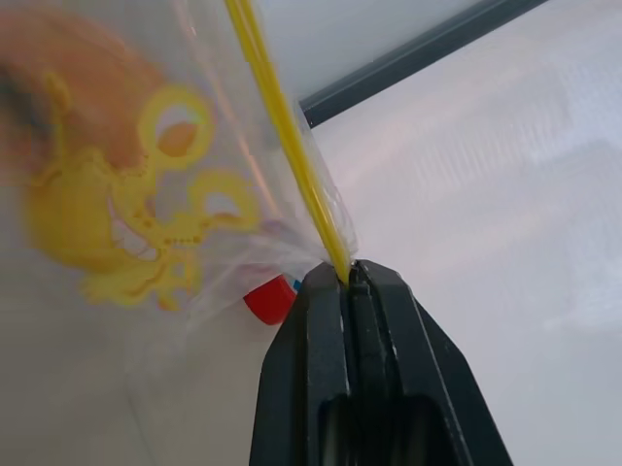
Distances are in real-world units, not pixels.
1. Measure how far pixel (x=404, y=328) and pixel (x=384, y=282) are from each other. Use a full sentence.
A string stretched from pixel (x=404, y=328) to pixel (x=384, y=282) would measure 0.5 inches.
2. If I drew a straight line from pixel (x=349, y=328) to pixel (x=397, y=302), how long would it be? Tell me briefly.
The straight-line distance between pixel (x=349, y=328) and pixel (x=397, y=302) is 0.4 inches.
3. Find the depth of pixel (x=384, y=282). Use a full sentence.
The estimated depth of pixel (x=384, y=282) from the camera is 3.1 inches.
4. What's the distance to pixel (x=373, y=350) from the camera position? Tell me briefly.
Pixel (x=373, y=350) is at a depth of 2.6 inches.
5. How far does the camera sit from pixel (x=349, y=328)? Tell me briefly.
The camera sees pixel (x=349, y=328) at a depth of 2.8 inches.
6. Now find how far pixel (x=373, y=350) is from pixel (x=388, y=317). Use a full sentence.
A straight line from pixel (x=388, y=317) to pixel (x=373, y=350) would be 0.3 inches long.
